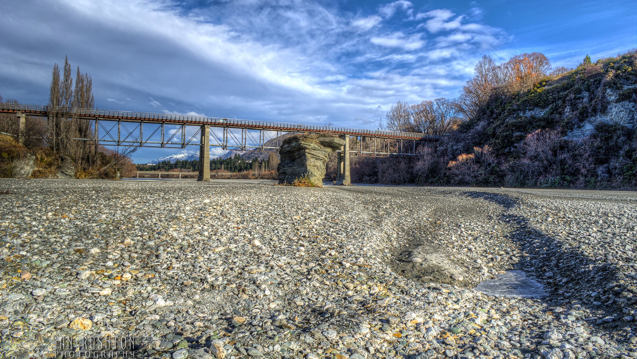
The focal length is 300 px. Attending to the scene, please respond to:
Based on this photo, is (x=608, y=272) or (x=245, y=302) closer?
(x=245, y=302)

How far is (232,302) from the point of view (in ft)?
15.2

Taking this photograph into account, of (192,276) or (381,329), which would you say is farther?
(192,276)

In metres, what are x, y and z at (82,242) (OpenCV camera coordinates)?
(-4.94, 1.31, 6.21)

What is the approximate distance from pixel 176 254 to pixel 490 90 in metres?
58.7

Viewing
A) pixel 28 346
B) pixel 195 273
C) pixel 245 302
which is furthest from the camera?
pixel 195 273

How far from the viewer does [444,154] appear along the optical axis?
51.6m

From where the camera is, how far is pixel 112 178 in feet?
104

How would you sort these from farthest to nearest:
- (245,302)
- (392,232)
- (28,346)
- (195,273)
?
(392,232)
(195,273)
(245,302)
(28,346)

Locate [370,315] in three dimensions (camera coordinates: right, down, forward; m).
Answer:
(0.77, 2.02, 4.41)

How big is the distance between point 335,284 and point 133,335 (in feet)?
10.4

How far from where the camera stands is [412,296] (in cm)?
515

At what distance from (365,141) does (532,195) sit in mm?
44077

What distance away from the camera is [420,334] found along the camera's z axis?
401cm

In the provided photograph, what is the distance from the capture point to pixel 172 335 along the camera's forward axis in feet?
11.9

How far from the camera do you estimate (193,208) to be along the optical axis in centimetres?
934

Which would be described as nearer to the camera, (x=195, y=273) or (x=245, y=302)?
(x=245, y=302)

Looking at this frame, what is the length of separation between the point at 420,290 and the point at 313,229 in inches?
151

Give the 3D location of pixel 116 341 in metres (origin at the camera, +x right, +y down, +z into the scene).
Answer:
(-2.38, 1.91, 3.50)

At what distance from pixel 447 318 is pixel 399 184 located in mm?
50065

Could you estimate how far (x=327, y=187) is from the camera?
25500mm

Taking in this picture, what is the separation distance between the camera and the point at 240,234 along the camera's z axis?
7.59m

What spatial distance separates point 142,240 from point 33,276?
6.37ft
